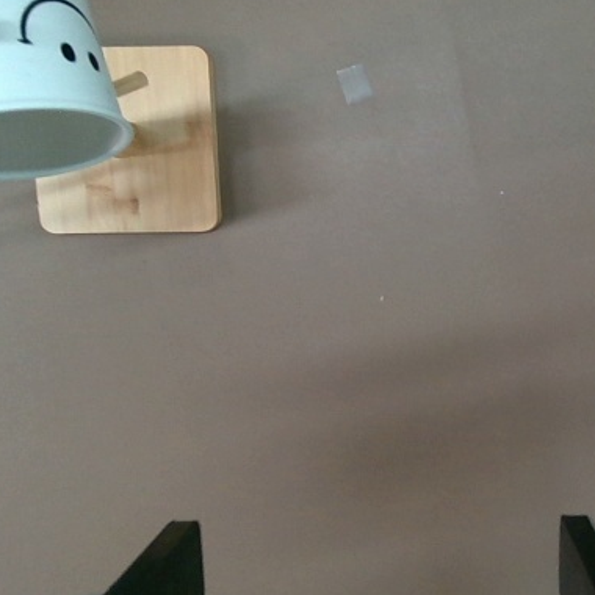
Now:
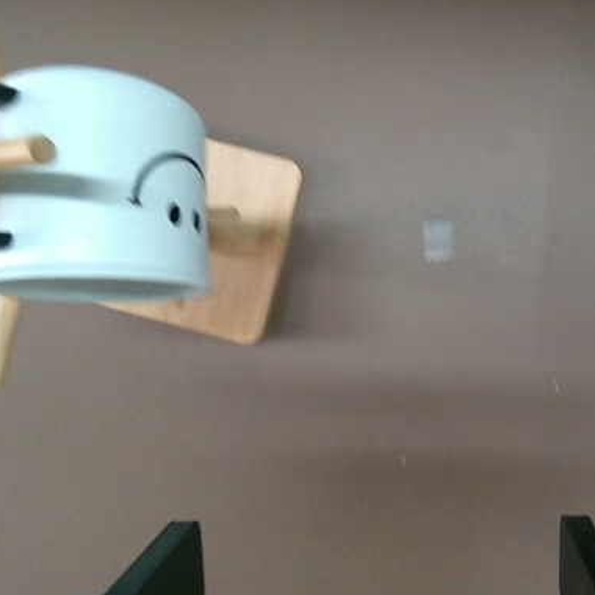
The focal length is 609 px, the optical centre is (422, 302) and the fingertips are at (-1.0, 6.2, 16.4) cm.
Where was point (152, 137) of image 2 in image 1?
out of view
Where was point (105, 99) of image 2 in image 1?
out of view
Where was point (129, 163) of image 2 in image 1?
[10, 7]
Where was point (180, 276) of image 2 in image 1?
[90, 107]
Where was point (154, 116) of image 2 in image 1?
out of view
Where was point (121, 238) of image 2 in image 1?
[18, 74]
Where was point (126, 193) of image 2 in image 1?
[15, 35]
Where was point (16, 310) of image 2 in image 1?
out of view
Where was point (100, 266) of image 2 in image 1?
[6, 102]
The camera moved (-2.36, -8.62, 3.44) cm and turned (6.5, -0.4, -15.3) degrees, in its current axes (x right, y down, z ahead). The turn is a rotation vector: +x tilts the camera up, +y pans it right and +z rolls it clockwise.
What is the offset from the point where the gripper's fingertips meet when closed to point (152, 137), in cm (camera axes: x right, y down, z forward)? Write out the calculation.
Same point in image 1: out of view, so can't triangulate
Depth ≈ 25.3 cm
Right of the camera ≈ -11.3 cm
Down from the camera ≈ -7.0 cm
Offset = (right, down, depth) − fingertips = (-11.3, -7.0, 25.3) − (-1.0, 6.2, 16.4) = (-10.3, -13.2, 8.9) cm
Between the fingers? no
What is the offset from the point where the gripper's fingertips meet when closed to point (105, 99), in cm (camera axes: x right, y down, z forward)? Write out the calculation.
Same point in image 1: out of view, so can't triangulate
Depth ≈ 24.3 cm
Right of the camera ≈ -12.8 cm
Down from the camera ≈ -8.2 cm
Offset = (right, down, depth) − fingertips = (-12.8, -8.2, 24.3) − (-1.0, 6.2, 16.4) = (-11.8, -14.4, 7.9) cm
Between the fingers? no
